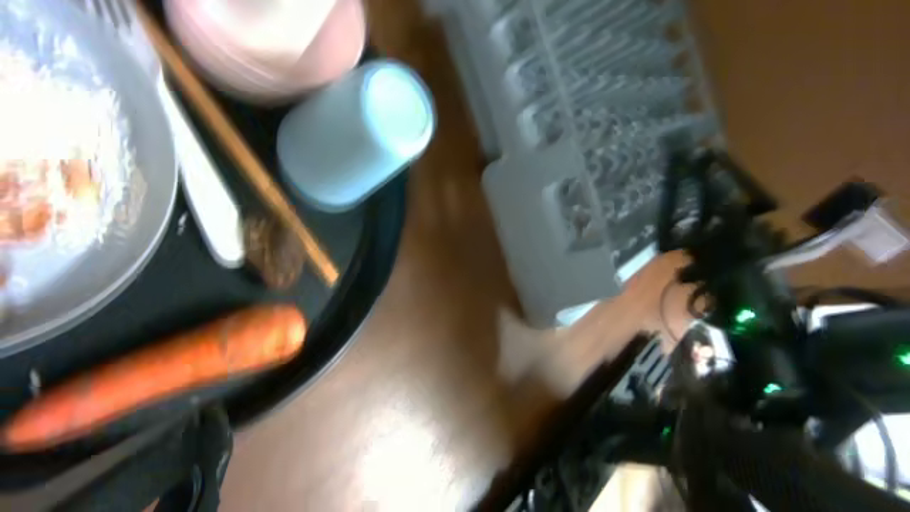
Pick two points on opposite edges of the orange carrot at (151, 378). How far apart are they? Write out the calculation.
True span ≈ 2.5 cm
Endpoints: (141, 351), (159, 400)
Span in pixels = √((159 - 141)² + (400 - 351)²) = 52 px
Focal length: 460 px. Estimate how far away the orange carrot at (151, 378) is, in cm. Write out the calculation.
Distance = focal length · true span / span in pixels = 460 · 2.5 / 52 = 22.1 cm
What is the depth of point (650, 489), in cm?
50.5
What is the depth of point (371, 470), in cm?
30.7
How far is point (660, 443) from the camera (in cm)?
42.5
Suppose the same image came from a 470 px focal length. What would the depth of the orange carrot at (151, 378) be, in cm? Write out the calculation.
Distance = focal length · true span / span in pixels = 470 · 2.5 / 52 = 22.6 cm
